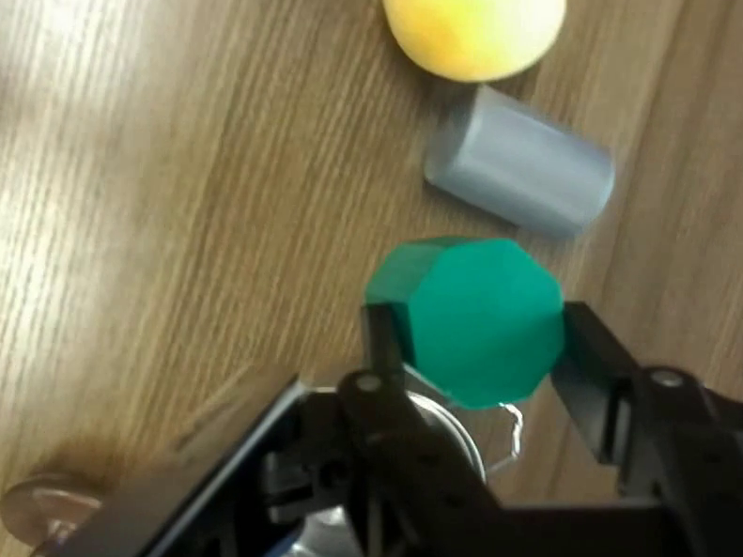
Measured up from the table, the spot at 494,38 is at 2.3in.
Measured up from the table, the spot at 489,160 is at 1.6in.
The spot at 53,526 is 1.1in above the table.
